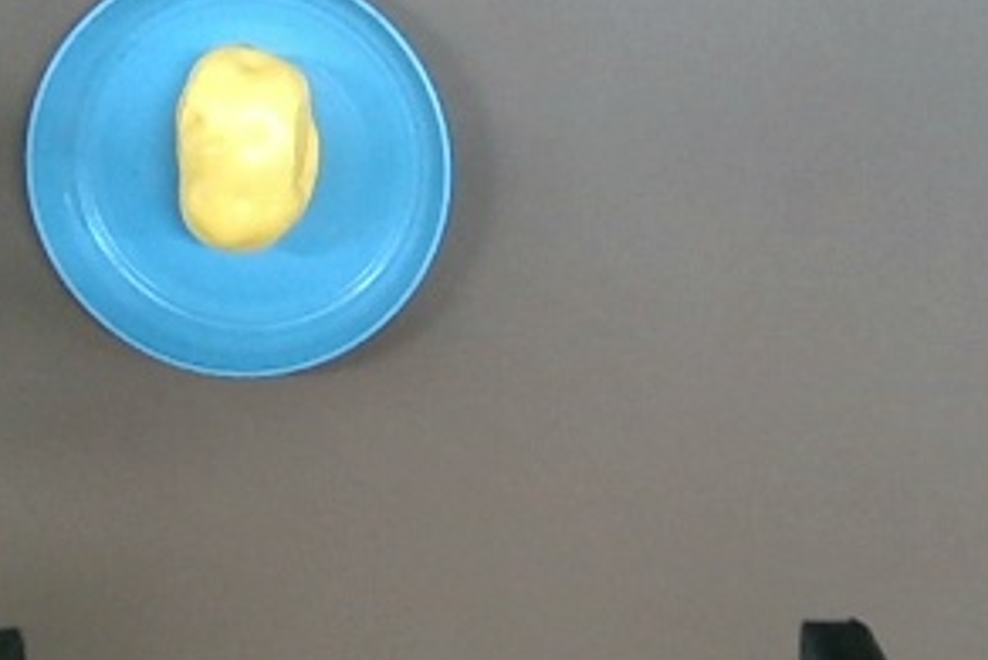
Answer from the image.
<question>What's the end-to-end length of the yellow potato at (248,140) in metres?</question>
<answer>0.092 m</answer>
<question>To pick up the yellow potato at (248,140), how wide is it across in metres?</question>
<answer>0.061 m</answer>
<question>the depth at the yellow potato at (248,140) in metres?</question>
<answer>0.579 m</answer>
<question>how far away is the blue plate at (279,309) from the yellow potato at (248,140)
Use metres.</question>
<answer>0.097 m</answer>
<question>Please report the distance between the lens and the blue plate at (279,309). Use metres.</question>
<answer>0.633 m</answer>
